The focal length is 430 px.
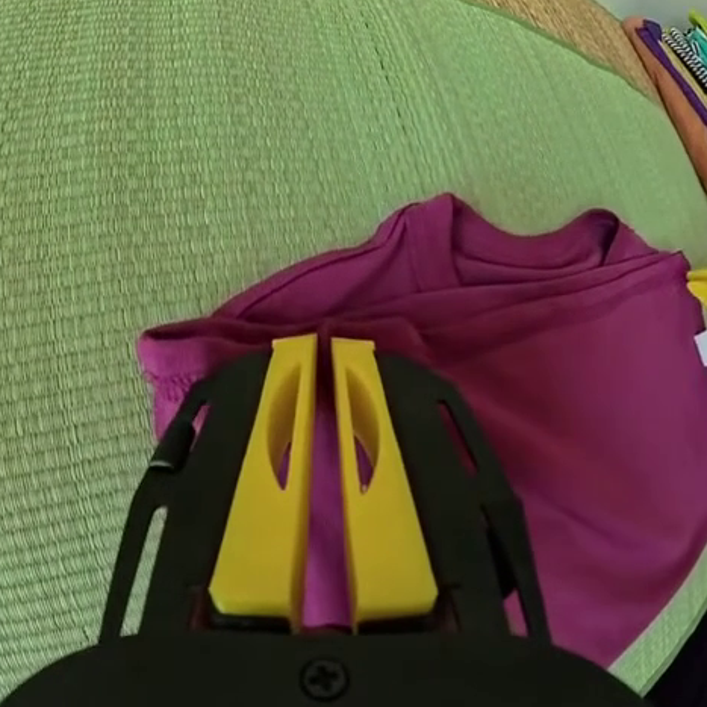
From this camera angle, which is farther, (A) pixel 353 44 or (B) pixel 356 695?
(A) pixel 353 44

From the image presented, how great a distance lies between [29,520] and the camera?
0.126m

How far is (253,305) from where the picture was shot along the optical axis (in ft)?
0.583

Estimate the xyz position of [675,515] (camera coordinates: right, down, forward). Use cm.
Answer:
(28.8, 14.1, 30.0)

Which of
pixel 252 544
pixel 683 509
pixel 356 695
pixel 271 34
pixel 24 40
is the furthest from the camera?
pixel 683 509

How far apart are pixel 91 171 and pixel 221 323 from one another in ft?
0.313

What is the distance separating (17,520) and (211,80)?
0.228 metres

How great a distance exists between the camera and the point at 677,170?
0.506 m

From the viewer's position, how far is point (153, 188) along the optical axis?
6.82 inches

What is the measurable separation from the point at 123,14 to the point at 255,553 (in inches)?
11.07

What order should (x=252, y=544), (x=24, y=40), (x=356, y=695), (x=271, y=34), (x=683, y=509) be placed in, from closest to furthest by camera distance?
(x=356, y=695), (x=252, y=544), (x=24, y=40), (x=271, y=34), (x=683, y=509)

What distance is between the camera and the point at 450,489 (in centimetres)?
8.0

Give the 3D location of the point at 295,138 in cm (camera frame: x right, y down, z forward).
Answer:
(-3.0, -11.6, 21.2)

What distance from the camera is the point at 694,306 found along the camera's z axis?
14.70 inches

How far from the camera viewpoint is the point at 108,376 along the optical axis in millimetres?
151

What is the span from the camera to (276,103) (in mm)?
211

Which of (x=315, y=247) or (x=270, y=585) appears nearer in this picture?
(x=270, y=585)

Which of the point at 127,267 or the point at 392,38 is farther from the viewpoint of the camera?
the point at 392,38

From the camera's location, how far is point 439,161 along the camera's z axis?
0.837 ft

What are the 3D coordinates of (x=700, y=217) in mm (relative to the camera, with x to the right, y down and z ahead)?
(529, -206, 508)

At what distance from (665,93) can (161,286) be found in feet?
2.860

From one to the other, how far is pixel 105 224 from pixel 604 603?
0.389 metres

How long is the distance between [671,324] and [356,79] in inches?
13.85
